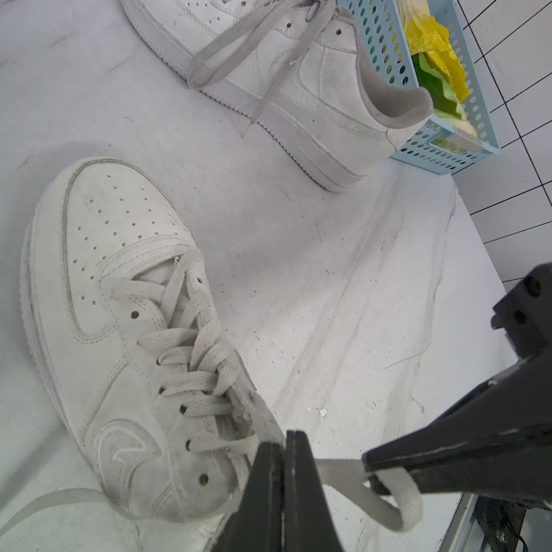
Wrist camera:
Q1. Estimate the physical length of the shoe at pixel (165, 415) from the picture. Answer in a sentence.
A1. The maximum extent of the shoe at pixel (165, 415) is roughly 0.171 m.

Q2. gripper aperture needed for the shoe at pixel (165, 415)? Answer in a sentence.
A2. Side to side, the width of the shoe at pixel (165, 415) is about 0.095 m.

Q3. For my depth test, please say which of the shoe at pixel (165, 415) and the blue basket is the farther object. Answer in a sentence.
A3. Looking at the shoe at pixel (165, 415) and the blue basket, the one further back is the blue basket.

